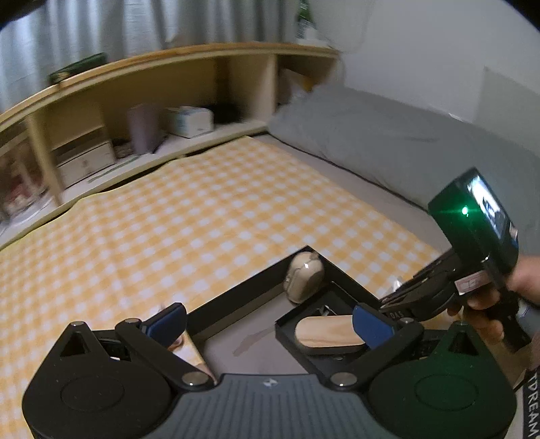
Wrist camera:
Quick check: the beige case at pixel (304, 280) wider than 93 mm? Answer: No.
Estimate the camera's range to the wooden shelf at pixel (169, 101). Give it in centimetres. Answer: About 72.8 cm.
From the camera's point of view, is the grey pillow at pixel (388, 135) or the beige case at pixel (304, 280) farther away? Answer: The grey pillow.
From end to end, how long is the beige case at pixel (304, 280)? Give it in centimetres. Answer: About 7.4 cm.
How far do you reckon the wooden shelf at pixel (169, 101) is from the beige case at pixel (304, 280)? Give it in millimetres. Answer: About 795 mm.
